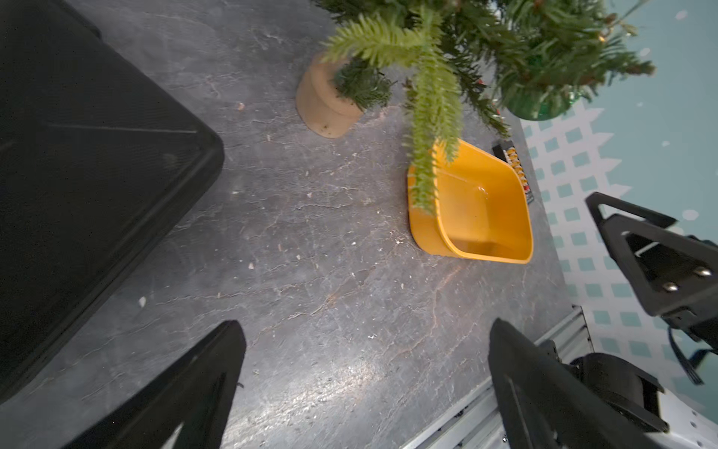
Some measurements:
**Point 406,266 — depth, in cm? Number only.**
34.6

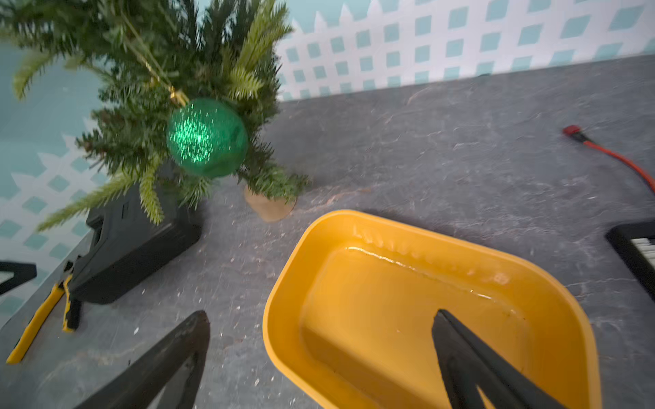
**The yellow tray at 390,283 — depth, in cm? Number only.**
27.4

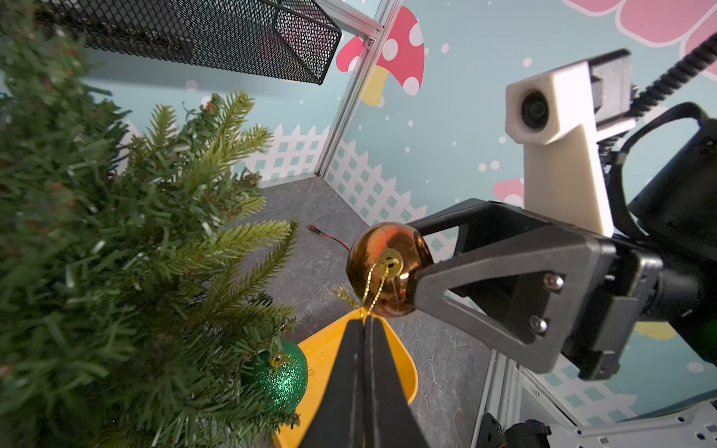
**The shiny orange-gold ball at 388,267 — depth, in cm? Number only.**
12.0

